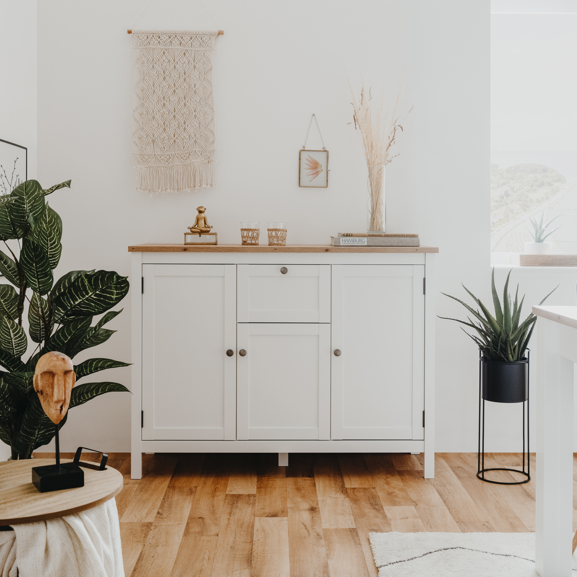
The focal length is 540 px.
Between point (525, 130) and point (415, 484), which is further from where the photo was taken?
point (525, 130)

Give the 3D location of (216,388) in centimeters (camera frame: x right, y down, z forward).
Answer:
(-33, 46, 249)

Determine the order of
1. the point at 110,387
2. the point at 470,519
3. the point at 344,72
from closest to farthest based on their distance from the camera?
the point at 110,387 → the point at 470,519 → the point at 344,72

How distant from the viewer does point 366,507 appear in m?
2.23

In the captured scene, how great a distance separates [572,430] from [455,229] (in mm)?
1387

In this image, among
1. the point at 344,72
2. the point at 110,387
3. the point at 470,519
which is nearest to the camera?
the point at 110,387

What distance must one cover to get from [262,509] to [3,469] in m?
1.10

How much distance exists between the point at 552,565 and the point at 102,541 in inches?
52.8

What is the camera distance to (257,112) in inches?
111

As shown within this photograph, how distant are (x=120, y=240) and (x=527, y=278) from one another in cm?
216

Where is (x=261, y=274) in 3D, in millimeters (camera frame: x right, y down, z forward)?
(-123, -62, 2457)

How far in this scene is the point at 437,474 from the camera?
261 cm

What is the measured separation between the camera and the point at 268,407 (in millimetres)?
2486

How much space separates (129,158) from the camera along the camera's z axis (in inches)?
111

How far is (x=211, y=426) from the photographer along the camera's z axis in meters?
2.49

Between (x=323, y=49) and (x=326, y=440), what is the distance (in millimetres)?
1955

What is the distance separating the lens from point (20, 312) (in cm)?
172

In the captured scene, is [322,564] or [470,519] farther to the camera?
[470,519]

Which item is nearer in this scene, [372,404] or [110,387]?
[110,387]

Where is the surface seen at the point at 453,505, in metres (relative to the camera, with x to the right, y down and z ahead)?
(0.69, 0.90, 2.26)

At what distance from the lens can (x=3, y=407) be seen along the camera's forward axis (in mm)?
1611

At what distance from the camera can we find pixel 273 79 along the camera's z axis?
281cm

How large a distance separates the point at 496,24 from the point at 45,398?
9.76ft
